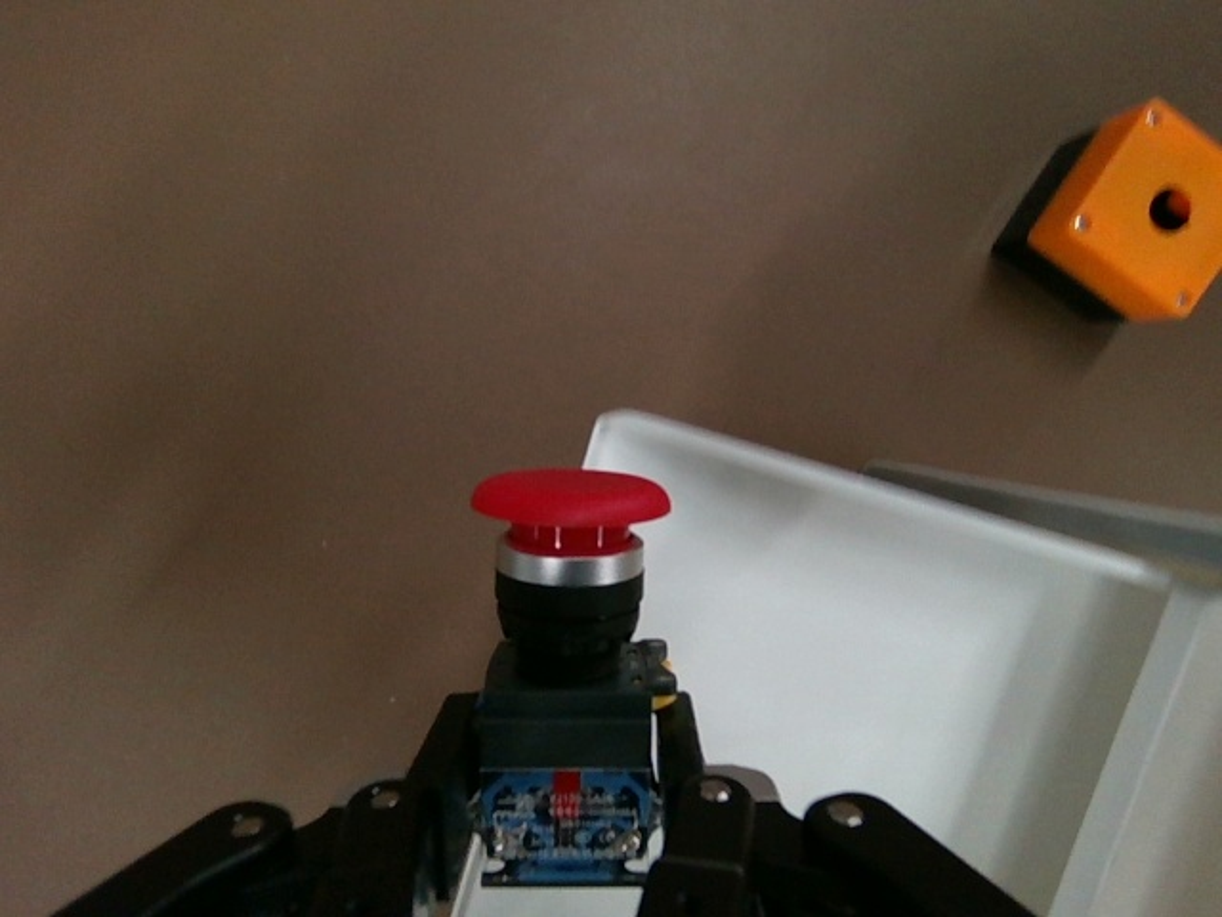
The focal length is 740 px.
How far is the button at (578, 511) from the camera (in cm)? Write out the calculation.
Real span ≈ 3.5 cm
Opposite edges: (482, 511), (667, 511)
Apparent span = 667 − 482 = 185 px
Distance = focal length × real span ÷ apparent span = 740 × 3.5 ÷ 185 = 14.0 cm
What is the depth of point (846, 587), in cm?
26.3
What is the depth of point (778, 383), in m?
0.409
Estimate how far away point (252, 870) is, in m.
0.101
